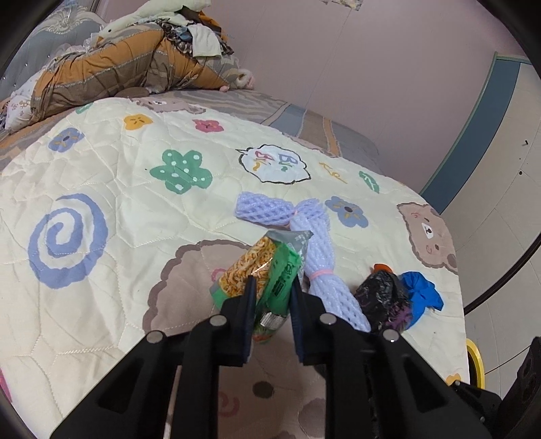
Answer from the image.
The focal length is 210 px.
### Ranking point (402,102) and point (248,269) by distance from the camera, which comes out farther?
Point (402,102).

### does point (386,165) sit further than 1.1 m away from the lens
Yes.

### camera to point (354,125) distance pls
1.345 m.

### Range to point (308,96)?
1.303 m.

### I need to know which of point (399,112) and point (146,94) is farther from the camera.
Point (399,112).

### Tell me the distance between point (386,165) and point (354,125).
0.417 m.

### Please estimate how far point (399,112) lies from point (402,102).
0.091 m.

